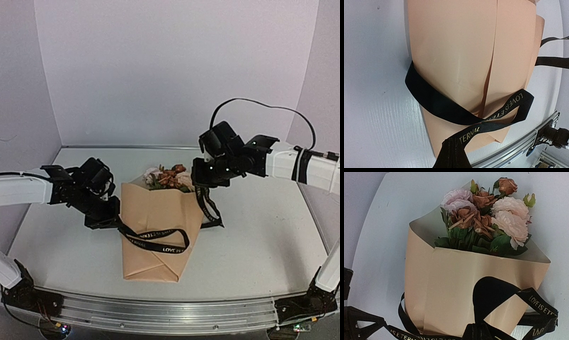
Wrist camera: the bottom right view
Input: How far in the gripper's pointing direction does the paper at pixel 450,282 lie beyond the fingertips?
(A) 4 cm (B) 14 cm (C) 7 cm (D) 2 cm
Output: B
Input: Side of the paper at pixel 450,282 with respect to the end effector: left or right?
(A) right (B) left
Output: B
